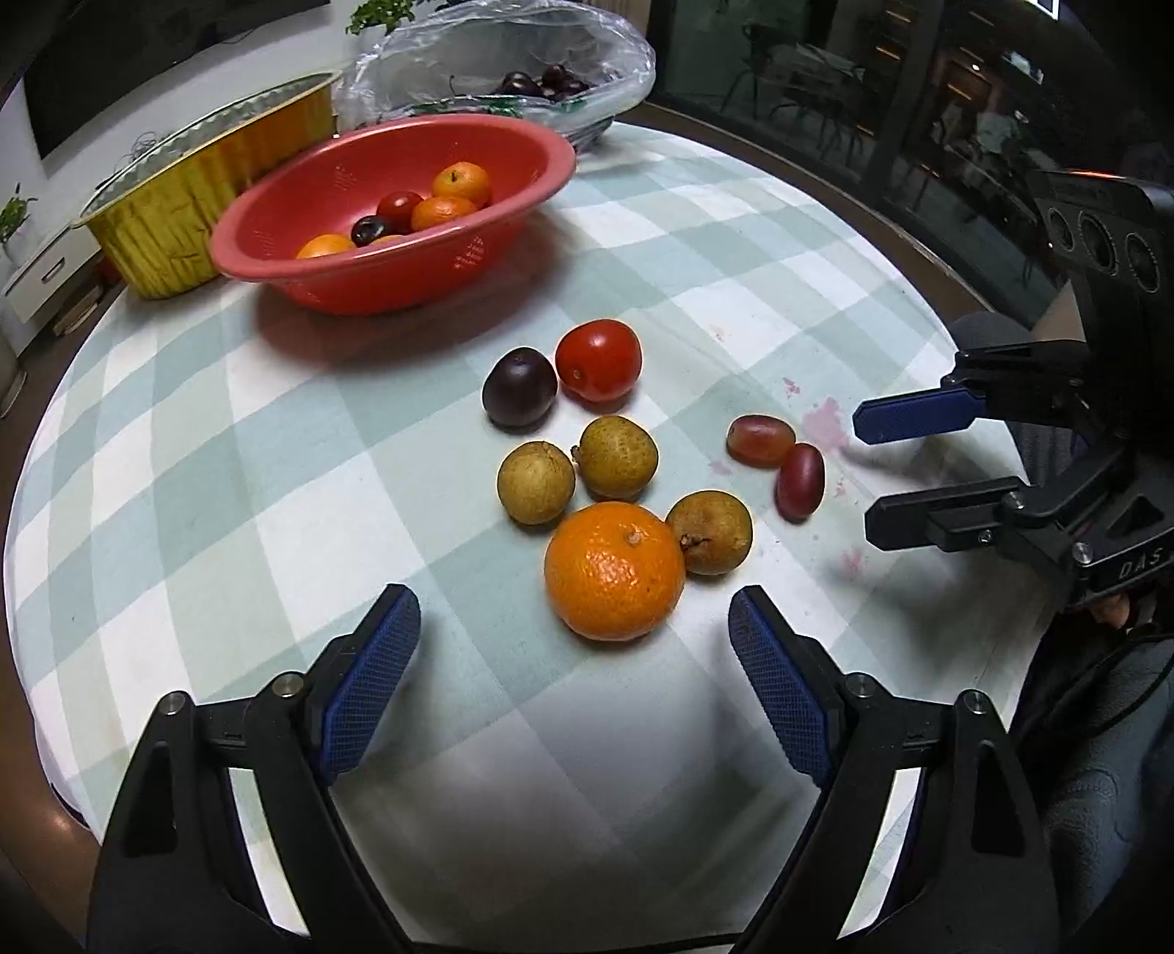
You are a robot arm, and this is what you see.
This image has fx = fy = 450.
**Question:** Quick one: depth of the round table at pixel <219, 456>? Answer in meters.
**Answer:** about 0.153 m

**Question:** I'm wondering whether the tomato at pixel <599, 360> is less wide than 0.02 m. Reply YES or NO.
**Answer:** NO

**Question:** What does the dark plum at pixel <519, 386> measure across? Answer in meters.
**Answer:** about 0.030 m

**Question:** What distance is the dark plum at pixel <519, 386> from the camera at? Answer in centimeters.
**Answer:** about 15.5 cm

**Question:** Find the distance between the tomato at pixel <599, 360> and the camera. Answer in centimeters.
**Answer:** about 16.0 cm

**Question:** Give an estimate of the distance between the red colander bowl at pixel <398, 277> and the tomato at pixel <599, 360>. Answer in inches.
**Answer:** about 3.6 in

